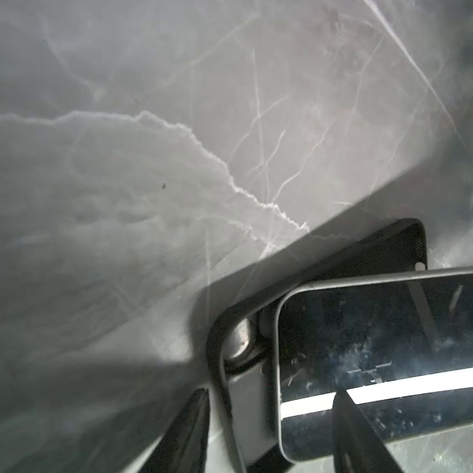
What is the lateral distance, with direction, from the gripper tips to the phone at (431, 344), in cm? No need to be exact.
7 centimeters right
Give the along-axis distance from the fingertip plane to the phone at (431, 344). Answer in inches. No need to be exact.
Around 1 inch
